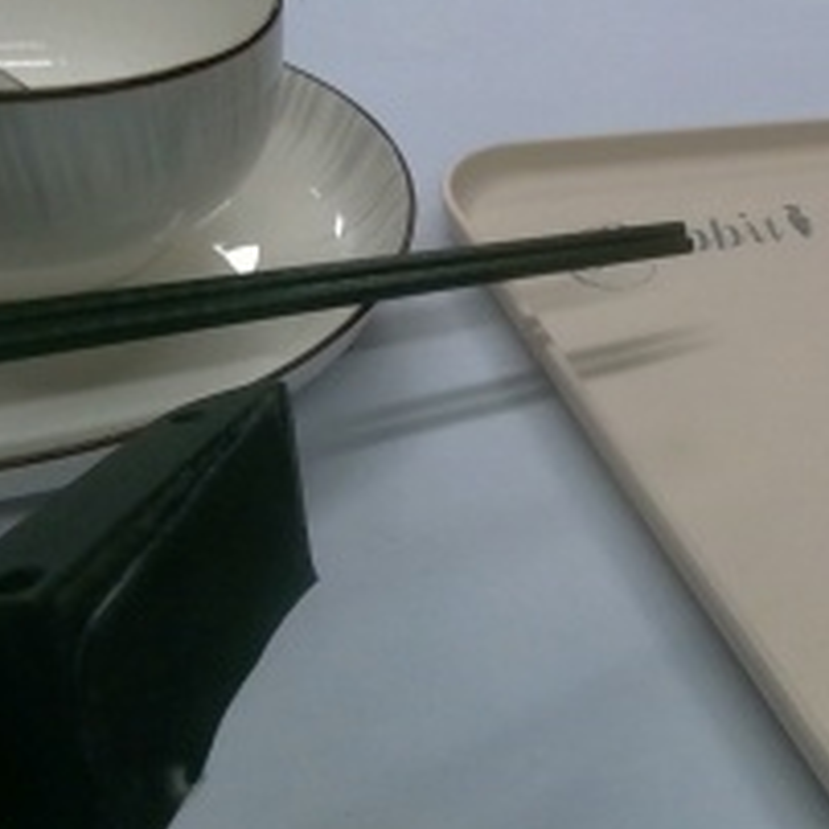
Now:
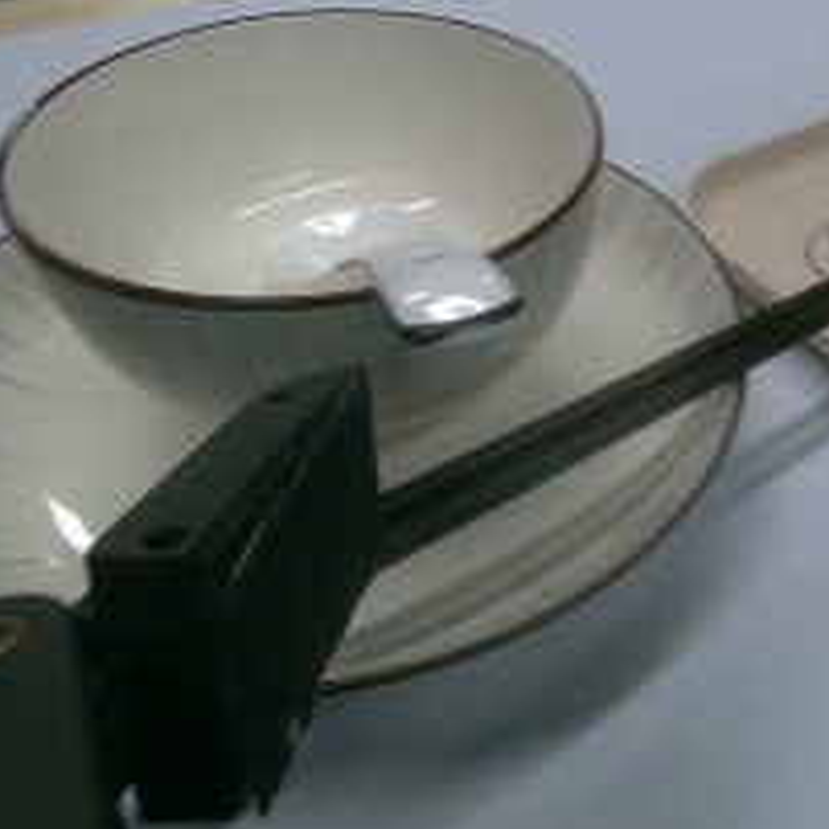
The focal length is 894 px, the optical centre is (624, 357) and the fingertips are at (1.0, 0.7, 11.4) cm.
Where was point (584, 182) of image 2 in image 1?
[218, 57]
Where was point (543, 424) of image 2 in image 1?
[72, 301]
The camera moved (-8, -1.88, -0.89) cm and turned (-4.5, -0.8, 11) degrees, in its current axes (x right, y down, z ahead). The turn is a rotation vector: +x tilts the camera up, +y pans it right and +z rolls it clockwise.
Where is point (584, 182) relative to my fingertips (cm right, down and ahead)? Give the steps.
Same point in image 1: (218, 57)
Lens distortion: small
With the camera's turn undone = (218, 57) rotated by (4.5, 0.8, -11) degrees = (165, 64)
Disparity in x = 165 - 584 = -419 px
Pixels from centre = 165 - 624 = -459 px
Depth = (focal length * move right - pixels from centre * move ahead) / disparity = (894 * (-8) - (-459) * (-0.89)) / (-419) = (-7152 - 408.51) / (-419) = -7560.51 / (-419) = 18.0 cm
Right of the camera = (x - centre x) * depth / focal length = (584 - 624) * 18.0 / 894 = -0.8 cm
Down from the camera = (y - centre y) * depth / focal length = (182 - 357) * 18.0 / 894 = -3.5 cm
Offset = (right, down, depth) - fingertips = (-0.8, -3.5, 18.0) - (1.0, 0.7, 11.4) = (-1.8, -4.2, 6.6) cm
If I closed now, would that point be between the fingertips? no
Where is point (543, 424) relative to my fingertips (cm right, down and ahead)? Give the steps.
Same point in image 1: (72, 301)
Lens distortion: small
With the camera's turn undone = (72, 301) rotated by (4.5, 0.8, -11) degrees = (80, 336)
Disparity in x = 80 - 543 = -463 px
Pixels from centre = 80 - 624 = -544 px
Depth = (focal length * move right - pixels from centre * move ahead) / disparity = (894 * (-8) - (-544) * (-0.89)) / (-463) = (-7152 - 484.16) / (-463) = -7636.16 / (-463) = 16.5 cm
Right of the camera = (x - centre x) * depth / focal length = (543 - 624) * 16.5 / 894 = -1.5 cm
Down from the camera = (y - centre y) * depth / focal length = (424 - 357) * 16.5 / 894 = 1.2 cm
Offset = (right, down, depth) - fingertips = (-1.5, 1.2, 16.5) - (1.0, 0.7, 11.4) = (-2.5, 0.5, 5.1) cm
If I closed now, would that point be between the fingertips? no
